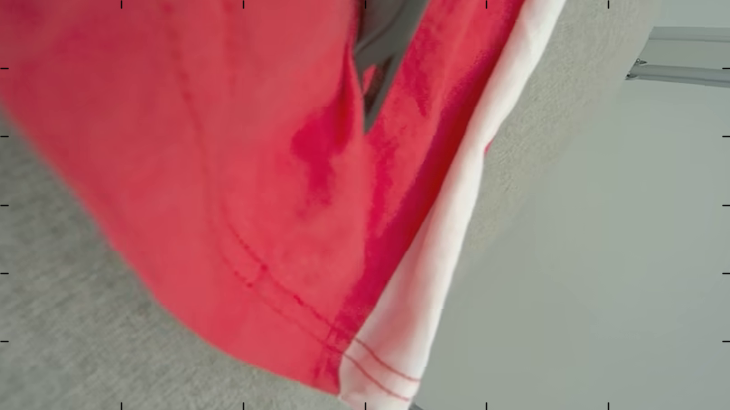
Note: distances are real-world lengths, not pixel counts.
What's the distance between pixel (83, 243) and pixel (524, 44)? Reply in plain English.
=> Pixel (83, 243) and pixel (524, 44) sit about 124 mm from each other.
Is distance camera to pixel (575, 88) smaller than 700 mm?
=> yes
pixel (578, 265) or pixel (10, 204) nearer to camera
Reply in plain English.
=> Looking at pixel (578, 265) and pixel (10, 204), what sits nearer the lens is pixel (10, 204).
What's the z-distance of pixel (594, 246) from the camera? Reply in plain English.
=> The distance between the camera and pixel (594, 246) comes out to 637 mm.
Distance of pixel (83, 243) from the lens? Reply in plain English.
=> The depth of pixel (83, 243) is 91 mm.
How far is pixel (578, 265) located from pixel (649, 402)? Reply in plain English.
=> Pixel (578, 265) and pixel (649, 402) sit about 194 mm from each other.
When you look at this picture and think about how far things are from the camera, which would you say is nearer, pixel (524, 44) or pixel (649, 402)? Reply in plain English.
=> For pixel (524, 44) versus pixel (649, 402), closer to the camera is pixel (524, 44).
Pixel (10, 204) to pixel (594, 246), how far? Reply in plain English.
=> The straight-line distance between pixel (10, 204) and pixel (594, 246) is 681 mm.
